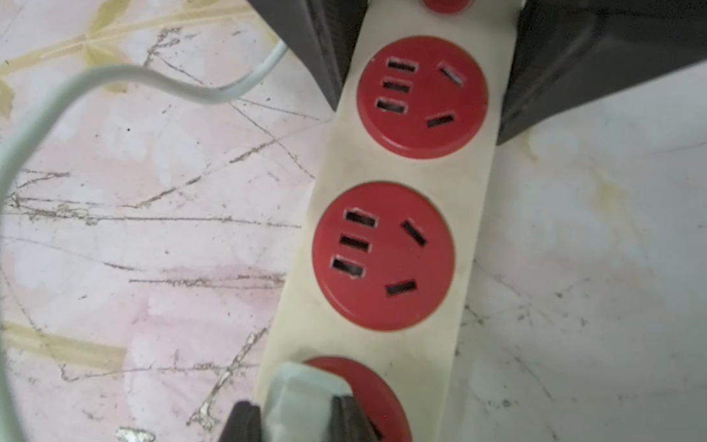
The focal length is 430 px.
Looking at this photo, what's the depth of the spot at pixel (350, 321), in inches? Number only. 4.7
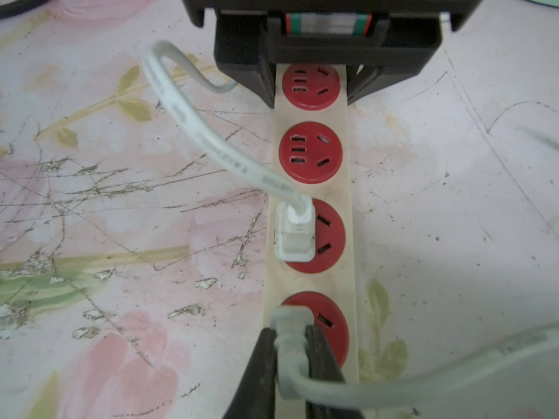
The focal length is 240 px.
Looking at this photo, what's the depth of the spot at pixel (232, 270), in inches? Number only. 6.1
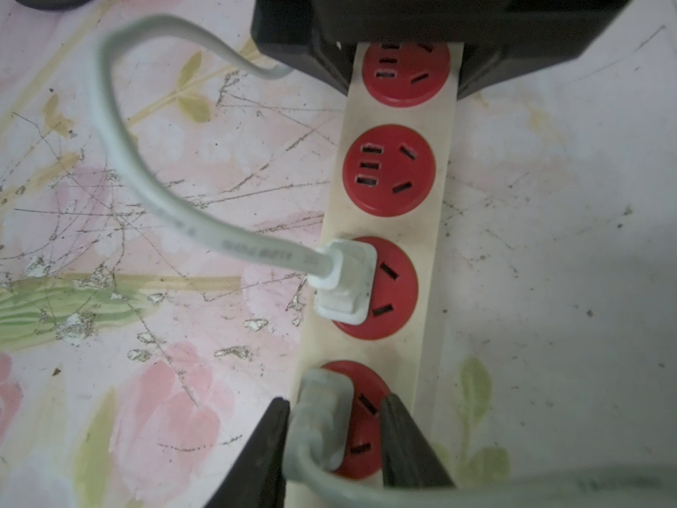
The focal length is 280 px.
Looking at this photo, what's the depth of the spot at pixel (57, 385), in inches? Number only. 6.6
